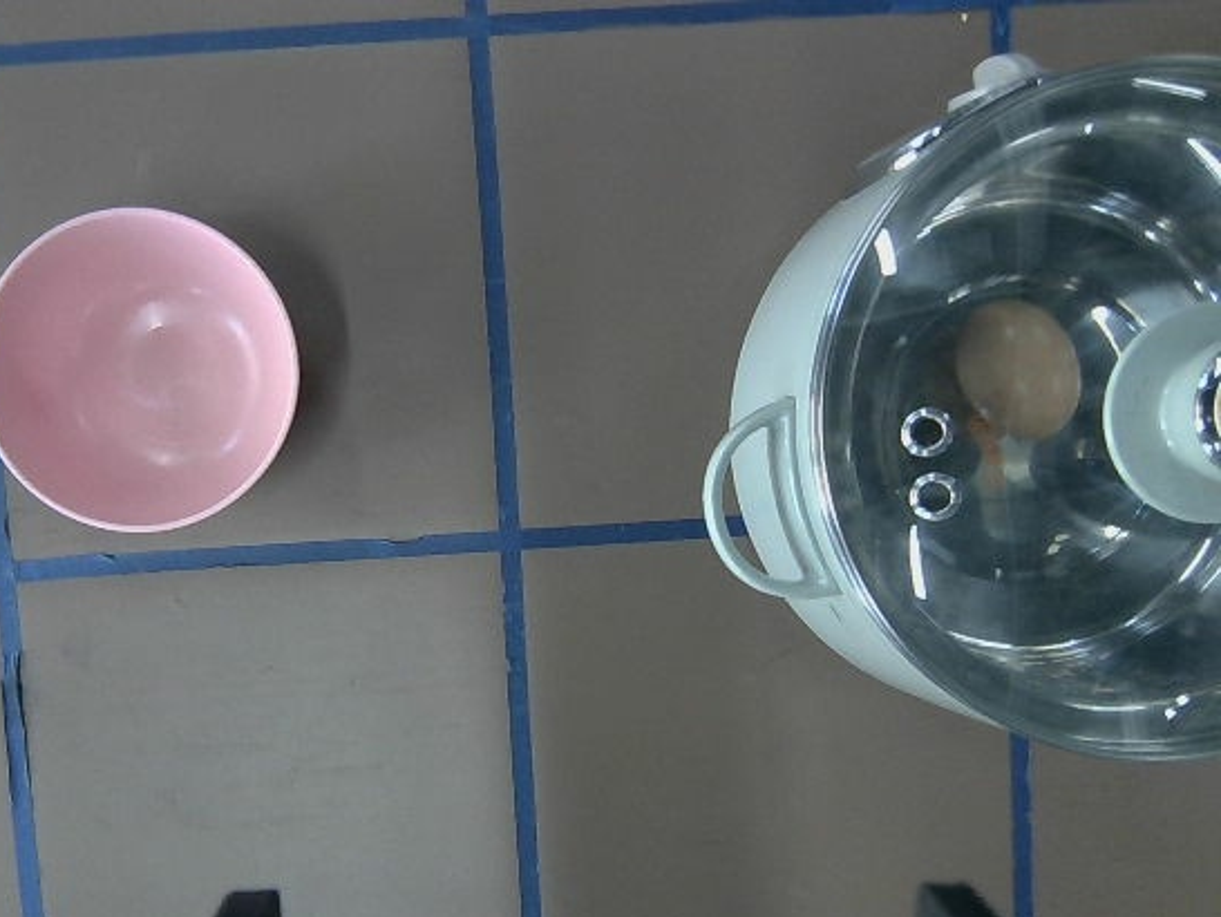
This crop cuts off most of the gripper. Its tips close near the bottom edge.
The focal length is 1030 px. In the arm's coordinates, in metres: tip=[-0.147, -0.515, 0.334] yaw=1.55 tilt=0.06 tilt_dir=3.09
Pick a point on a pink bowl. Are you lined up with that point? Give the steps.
Pink bowl: pixel (135, 352)
Where the gripper would land: (537, 629)
Gap right in the image ≈ -0.185 m
Gap up in the image ≈ 0.130 m
Image right, in the arm's axes = (cos(yaw), sin(yaw)) = (cos(1.55), sin(1.55)) = (0.021, 1.000)
Image up, in the arm's axes = (-sin(yaw), cos(yaw)) = (-1.000, 0.021)
Move = gap right · image right + gap up · image up = -0.185 · (0.021, 1.000) + 0.130 · (-1.000, 0.021) = (-0.134, -0.182) m
Target = tip + move = (-0.147, -0.515) + (-0.134, -0.182) = (-0.281, -0.697) m
Distance to move = √((-0.134)² + (-0.182)²) = 0.226 m
Lined up (within 0.02 m)? 0.226 ≥ 0.02, so no
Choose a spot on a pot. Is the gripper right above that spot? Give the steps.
Pot: pixel (969, 448)
Where the gripper would land: (537, 629)
Gap right in the image ≈ 0.178 m
Gap up in the image ≈ 0.082 m
Image right, in the arm's axes = (cos(yaw), sin(yaw)) = (cos(1.55), sin(1.55)) = (0.021, 1.000)
Image up, in the arm's axes = (-sin(yaw), cos(yaw)) = (-1.000, 0.021)
Move = gap right · image right + gap up · image up = 0.178 · (0.021, 1.000) + 0.082 · (-1.000, 0.021) = (-0.078, 0.180) m
Target = tip + move = (-0.147, -0.515) + (-0.078, 0.180) = (-0.225, -0.335) m
Distance to move = √((-0.078)² + 0.180²) = 0.196 m
Lined up (within 0.02 m)? 0.196 ≥ 0.02, so no
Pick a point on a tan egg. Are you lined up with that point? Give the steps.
Tan egg: pixel (1020, 370)
Where the gripper would land: (537, 629)
Gap right in the image ≈ 0.191 m
Gap up in the image ≈ 0.112 m
Image right, in the arm's axes = (cos(yaw), sin(yaw)) = (cos(1.55), sin(1.55)) = (0.021, 1.000)
Image up, in the arm's axes = (-sin(yaw), cos(yaw)) = (-1.000, 0.021)
Move = gap right · image right + gap up · image up = 0.191 · (0.021, 1.000) + 0.112 · (-1.000, 0.021) = (-0.108, 0.193) m
Target = tip + move = (-0.147, -0.515) + (-0.108, 0.193) = (-0.255, -0.322) m
Distance to move = √((-0.108)² + 0.193²) = 0.221 m
Lined up (within 0.02 m)? 0.221 ≥ 0.02, so no
